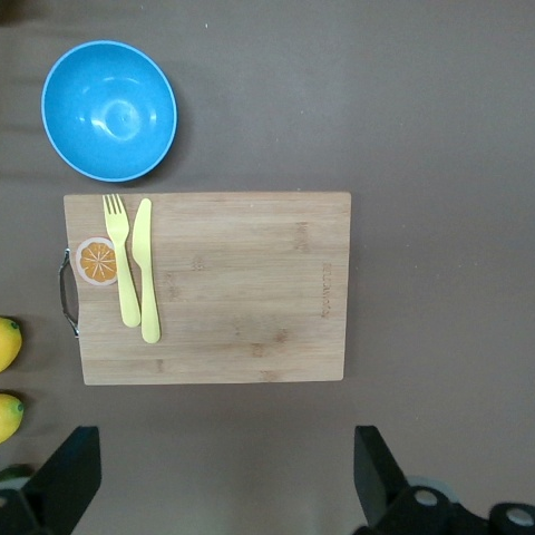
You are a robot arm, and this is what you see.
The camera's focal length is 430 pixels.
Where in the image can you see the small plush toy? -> Small plush toy not found.
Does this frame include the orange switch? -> Nope.
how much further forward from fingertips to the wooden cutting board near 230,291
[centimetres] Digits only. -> 35.5
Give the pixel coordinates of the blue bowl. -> 110,109
